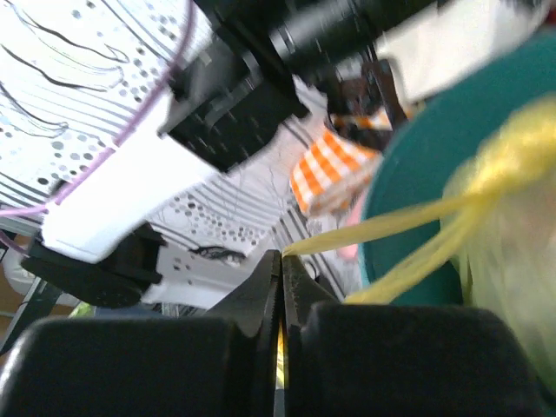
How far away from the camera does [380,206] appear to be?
0.920 feet

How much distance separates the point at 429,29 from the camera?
52.6 cm

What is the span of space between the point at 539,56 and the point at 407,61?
0.343 m

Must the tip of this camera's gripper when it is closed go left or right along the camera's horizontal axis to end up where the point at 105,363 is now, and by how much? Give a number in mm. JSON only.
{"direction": "left", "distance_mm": 16}

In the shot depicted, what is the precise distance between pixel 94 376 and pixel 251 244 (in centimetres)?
84.8

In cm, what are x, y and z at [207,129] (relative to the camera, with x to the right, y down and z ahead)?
(-4.7, -5.4, 21.9)

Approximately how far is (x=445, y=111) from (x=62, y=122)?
591 millimetres

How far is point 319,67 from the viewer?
21.2cm

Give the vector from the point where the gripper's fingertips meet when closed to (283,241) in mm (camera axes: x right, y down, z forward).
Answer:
(10, 48, 643)

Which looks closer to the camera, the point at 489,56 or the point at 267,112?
the point at 267,112

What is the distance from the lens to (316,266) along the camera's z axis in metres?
0.676

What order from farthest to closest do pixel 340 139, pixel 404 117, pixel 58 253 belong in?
pixel 340 139 → pixel 404 117 → pixel 58 253

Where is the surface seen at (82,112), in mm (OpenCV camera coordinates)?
(-336, -173, 572)

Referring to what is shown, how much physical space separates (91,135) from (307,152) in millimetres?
414

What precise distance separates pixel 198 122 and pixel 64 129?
1.609ft

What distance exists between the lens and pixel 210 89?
0.665ft

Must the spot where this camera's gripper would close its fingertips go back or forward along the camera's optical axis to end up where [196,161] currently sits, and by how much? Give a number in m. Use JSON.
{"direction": "forward", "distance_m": 0.090}

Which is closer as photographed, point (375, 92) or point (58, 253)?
point (58, 253)

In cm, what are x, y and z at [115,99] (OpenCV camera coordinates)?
(-28.2, -19.5, 57.4)

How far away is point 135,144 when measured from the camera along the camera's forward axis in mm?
245

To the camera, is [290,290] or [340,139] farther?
[340,139]

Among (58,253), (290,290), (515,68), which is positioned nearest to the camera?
(290,290)

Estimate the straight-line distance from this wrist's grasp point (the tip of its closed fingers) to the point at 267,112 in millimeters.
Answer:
102

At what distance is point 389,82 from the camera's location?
0.566 metres

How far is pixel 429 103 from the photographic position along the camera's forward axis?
10.70 inches

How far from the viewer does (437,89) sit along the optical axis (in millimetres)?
513

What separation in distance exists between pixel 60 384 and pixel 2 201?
2.507 feet
